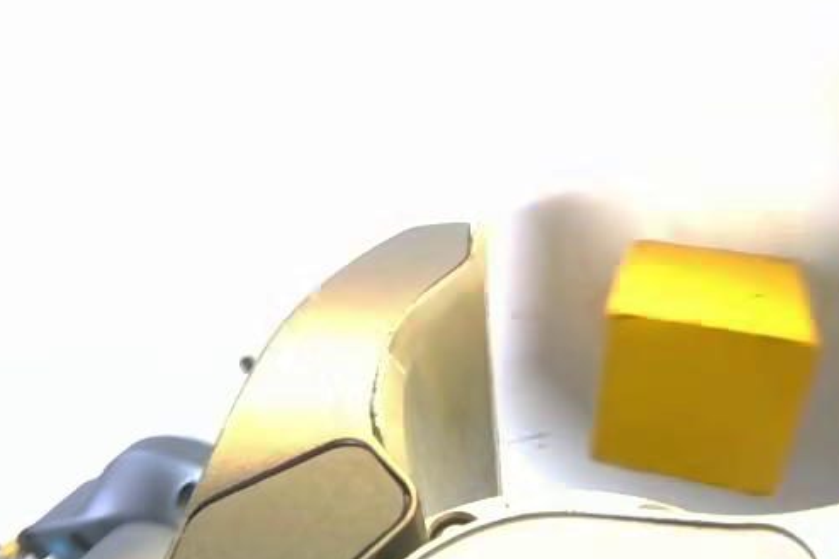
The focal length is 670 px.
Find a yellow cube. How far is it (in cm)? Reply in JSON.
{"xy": [712, 344], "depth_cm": 13.2}
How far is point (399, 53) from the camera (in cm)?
16.9
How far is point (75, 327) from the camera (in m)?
0.254
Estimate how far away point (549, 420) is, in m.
0.204
